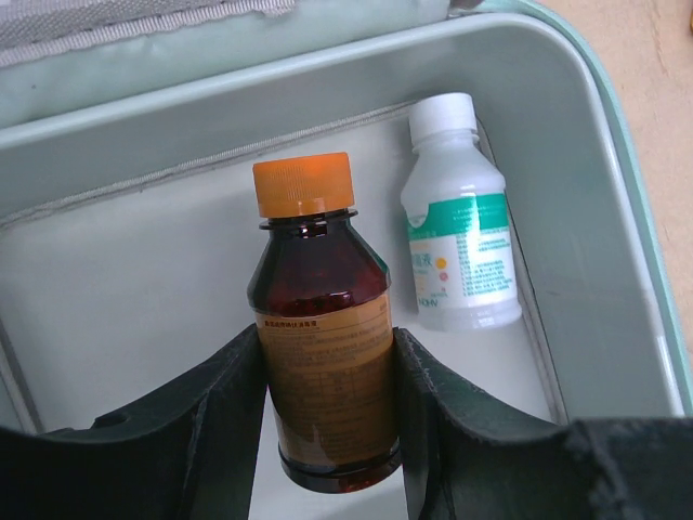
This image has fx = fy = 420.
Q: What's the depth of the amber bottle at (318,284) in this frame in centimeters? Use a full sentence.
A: In this image, the depth of the amber bottle at (318,284) is roughly 11.3 cm.
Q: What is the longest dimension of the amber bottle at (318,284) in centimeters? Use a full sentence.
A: The maximum extent of the amber bottle at (318,284) is roughly 9.6 cm.
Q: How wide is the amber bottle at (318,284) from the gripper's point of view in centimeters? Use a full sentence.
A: The physical width of the amber bottle at (318,284) comes out to 3.8 cm.
